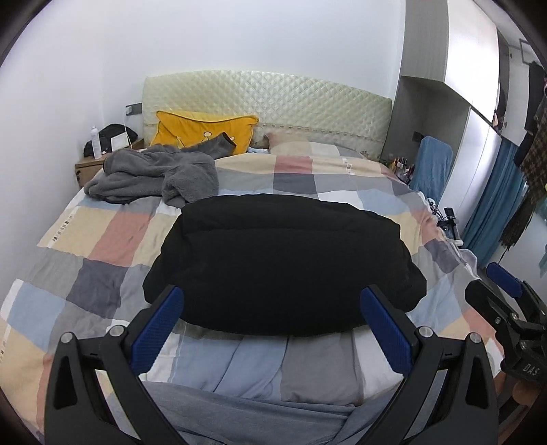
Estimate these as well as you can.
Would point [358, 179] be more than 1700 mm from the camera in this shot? no
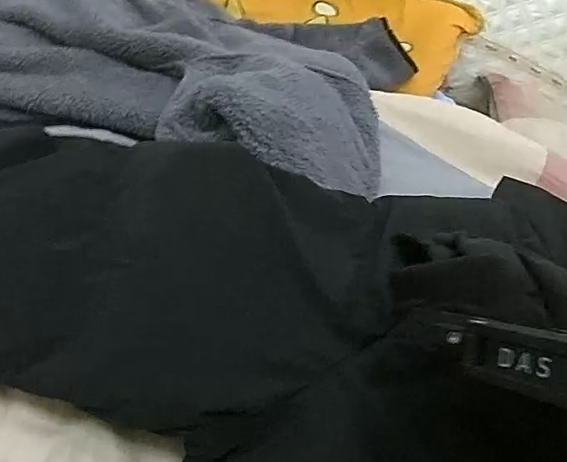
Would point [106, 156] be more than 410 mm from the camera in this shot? no
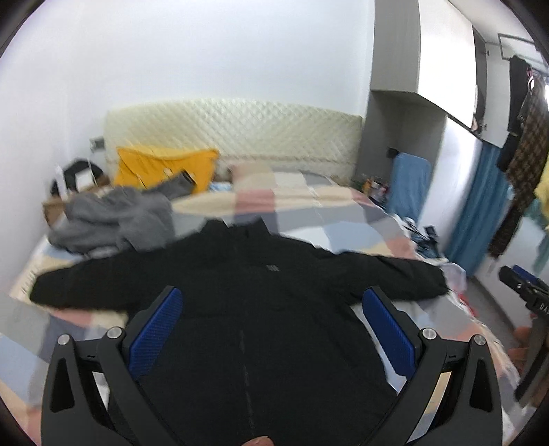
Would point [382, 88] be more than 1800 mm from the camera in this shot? no
